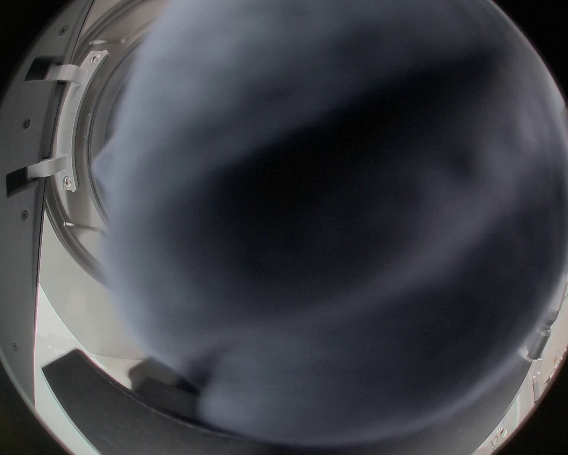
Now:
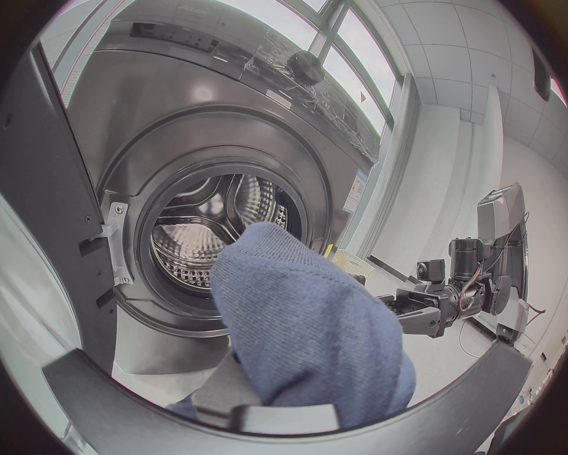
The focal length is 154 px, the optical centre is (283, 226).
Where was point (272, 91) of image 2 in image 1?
out of view
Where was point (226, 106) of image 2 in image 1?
out of view
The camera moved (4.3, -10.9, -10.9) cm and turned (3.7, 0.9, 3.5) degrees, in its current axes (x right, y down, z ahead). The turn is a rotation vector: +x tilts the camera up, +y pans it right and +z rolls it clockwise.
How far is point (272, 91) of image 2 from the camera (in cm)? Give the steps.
Match in image 1: out of view, so can't triangulate
Depth by eye ≈ 17.1 cm
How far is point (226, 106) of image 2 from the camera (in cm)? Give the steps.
Match in image 1: out of view, so can't triangulate
Depth by eye ≈ 15.6 cm
